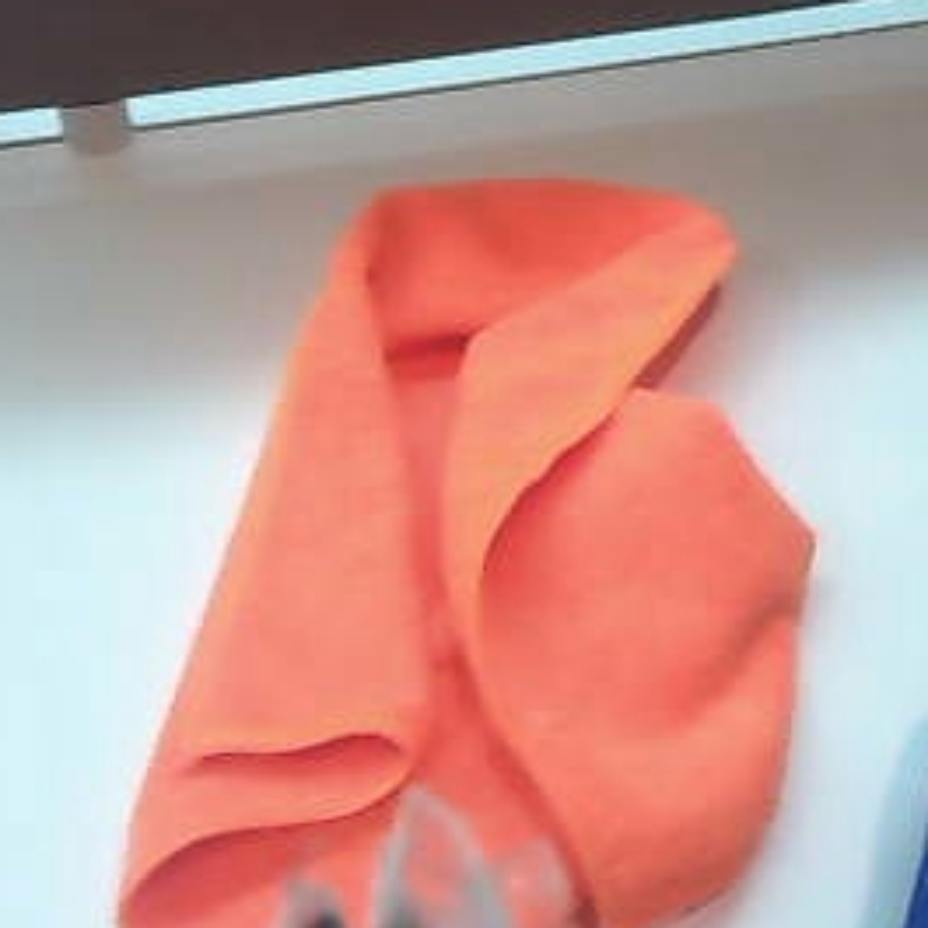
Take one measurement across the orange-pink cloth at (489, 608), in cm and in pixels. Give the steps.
True size ≈ 14.8 cm
Endpoints: (222, 564), (795, 659)
Size in pixels = √((795 − 222)² + (659 − 564)²) = 581 px
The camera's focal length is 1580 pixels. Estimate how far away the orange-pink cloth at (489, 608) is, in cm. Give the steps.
Distance = focal length × true size / size in pixels = 1580 × 14.8 / 581 = 40.2 cm
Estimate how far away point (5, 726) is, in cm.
39.4
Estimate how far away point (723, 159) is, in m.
0.550
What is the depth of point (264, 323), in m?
0.493
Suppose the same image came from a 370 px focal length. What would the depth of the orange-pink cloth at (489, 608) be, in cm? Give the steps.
Distance = focal length × true size / size in pixels = 370 × 14.8 / 581 = 9.4 cm
